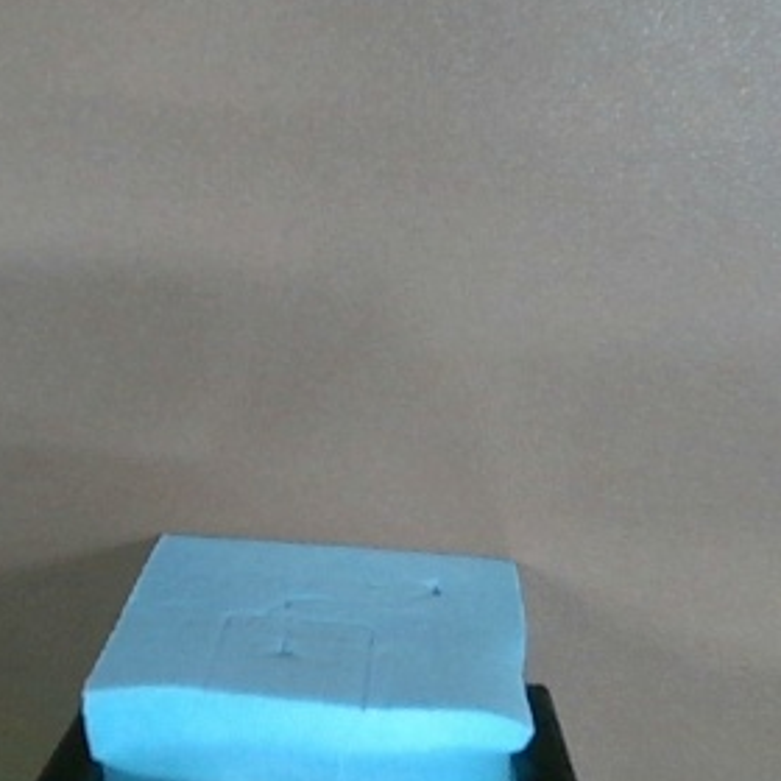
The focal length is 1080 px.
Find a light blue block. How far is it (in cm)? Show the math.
Location: (311, 718)
Opposite edges: (110, 774), (509, 774)
Size in pixels = 509 - 110 = 399 px
Actual size ≈ 4.9 cm
Depth = focal length · actual size / size in pixels = 1080 · 4.9 / 399 = 13.3 cm
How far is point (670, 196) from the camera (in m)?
0.177
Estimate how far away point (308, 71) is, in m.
0.172
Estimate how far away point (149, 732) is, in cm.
13.0
